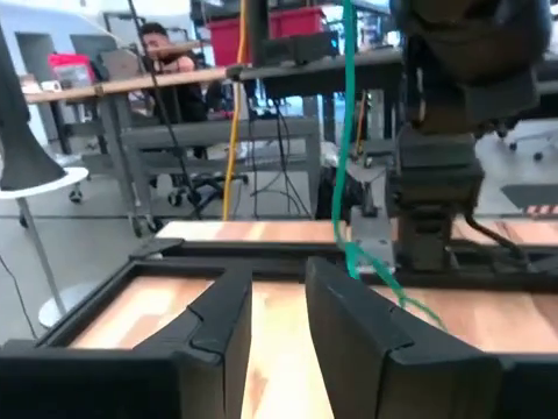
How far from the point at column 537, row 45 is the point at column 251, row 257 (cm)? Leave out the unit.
37

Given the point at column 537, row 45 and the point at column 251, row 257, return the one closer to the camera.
point at column 537, row 45

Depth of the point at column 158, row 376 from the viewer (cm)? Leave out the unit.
3

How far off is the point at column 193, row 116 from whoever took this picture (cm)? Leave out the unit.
236

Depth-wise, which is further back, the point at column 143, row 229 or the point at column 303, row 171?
point at column 143, row 229

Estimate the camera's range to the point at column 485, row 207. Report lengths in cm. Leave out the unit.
235

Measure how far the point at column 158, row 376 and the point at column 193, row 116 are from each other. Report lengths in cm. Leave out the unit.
246

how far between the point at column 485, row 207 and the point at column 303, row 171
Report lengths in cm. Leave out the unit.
115

